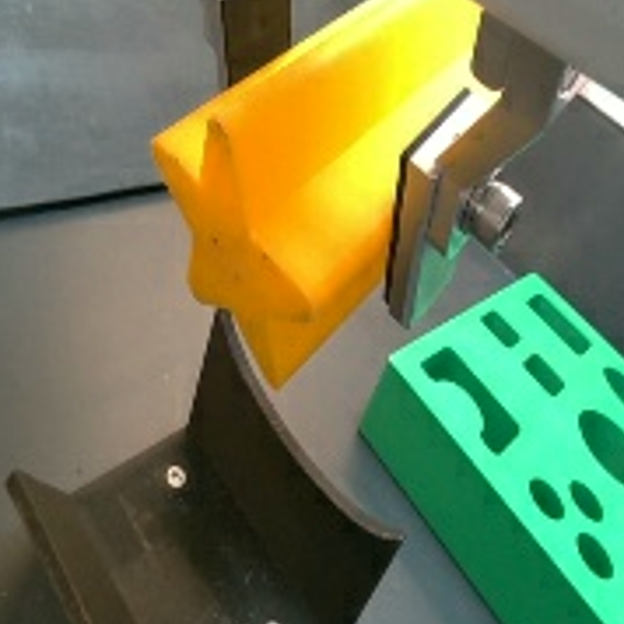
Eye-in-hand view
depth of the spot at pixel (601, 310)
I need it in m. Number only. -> 0.553
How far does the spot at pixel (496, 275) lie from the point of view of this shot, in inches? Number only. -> 23.0
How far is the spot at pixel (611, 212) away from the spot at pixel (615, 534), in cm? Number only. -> 31.3
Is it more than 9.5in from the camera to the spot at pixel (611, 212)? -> Yes
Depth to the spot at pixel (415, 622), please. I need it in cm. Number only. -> 29.2
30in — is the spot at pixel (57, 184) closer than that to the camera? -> Yes
